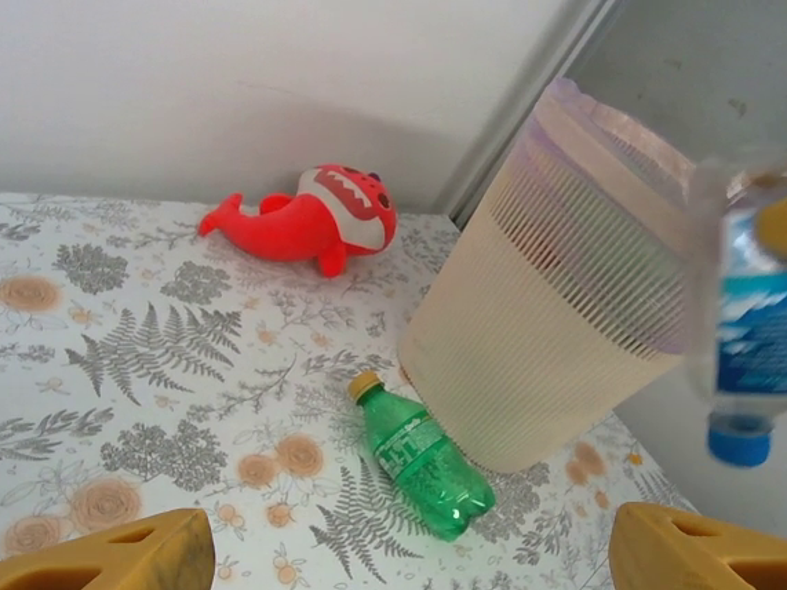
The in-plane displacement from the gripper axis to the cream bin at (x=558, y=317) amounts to 119 millimetres right and 101 millimetres down.
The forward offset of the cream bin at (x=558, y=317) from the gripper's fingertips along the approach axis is 321 millimetres.
